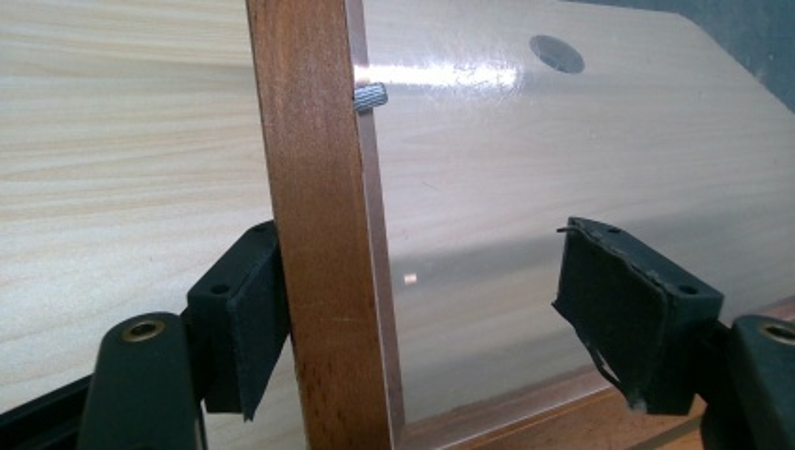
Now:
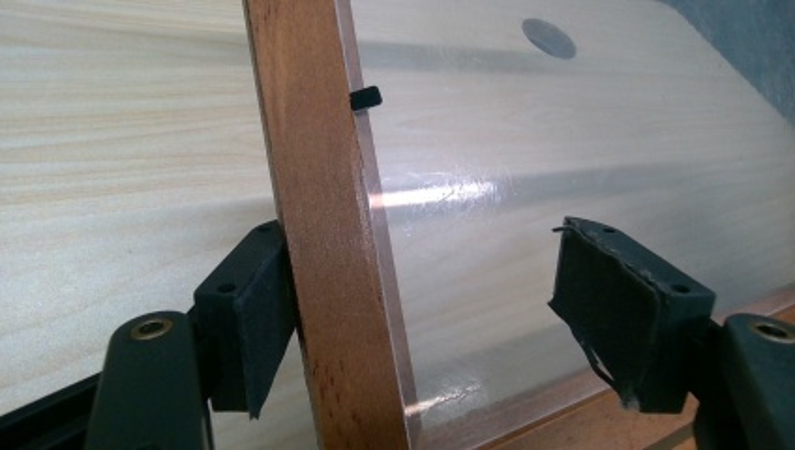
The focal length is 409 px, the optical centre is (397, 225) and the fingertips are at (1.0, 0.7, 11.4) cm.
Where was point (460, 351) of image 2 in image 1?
[453, 356]
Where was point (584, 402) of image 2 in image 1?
[570, 404]
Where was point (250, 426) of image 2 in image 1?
[245, 424]
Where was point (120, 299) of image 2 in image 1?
[141, 302]
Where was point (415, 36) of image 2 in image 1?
[422, 55]
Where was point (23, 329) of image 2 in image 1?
[57, 327]
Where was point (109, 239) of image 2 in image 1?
[133, 247]
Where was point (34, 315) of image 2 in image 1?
[67, 315]
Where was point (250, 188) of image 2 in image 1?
[261, 201]
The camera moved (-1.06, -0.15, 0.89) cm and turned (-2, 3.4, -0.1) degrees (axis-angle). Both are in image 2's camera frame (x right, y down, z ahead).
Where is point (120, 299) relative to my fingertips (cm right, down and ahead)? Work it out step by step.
In image 1: (141, 302)
Lens distortion: small
Corrected for the turn = (141, 302) rotated by (2, -3.4, 0.1) degrees = (107, 290)
Parallax in x = 107 − 120 = -13 px
Pixels from centre = 107 − 397 = -290 px
Depth = (focal length × move right − pixels from centre × move ahead) / parallax = (409 × (-1.06) − (-290) × 0.89) / (-13) = (-433.54 − (-258.1)) / (-13) = -175.44 / (-13) = 13.5 cm
Right of the camera = (x − centre x) × depth / focal length = (120 − 397) × 13.5 / 409 = -9.1 cm
Down from the camera = (y − centre y) × depth / focal length = (299 − 225) × 13.5 / 409 = 2.4 cm
From the fingertips = (right, down, depth) − fingertips = (-9.1, 2.4, 13.5) − (1.0, 0.7, 11.4) = (-10.1, 1.7, 2.1) cm
Would the fingertips close on that exact spot? no
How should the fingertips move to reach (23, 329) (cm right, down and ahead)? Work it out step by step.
In image 1: (57, 327)
Lens distortion: small, but the point shifts too little to triangulate reliably
Depth by eye ≈ 12.1 cm
Right of the camera = (x − centre x) × depth / focal length = (23 − 397) × 12.1 / 409 = -11.1 cm
Down from the camera = (y − centre y) × depth / focal length = (329 − 225) × 12.1 / 409 = 3.1 cm
From the fingertips = (right, down, depth) − fingertips = (-11.1, 3.1, 12.1) − (1.0, 0.7, 11.4) = (-12.1, 2.4, 0.7) cm
Would the fingertips close on that exact spot? no
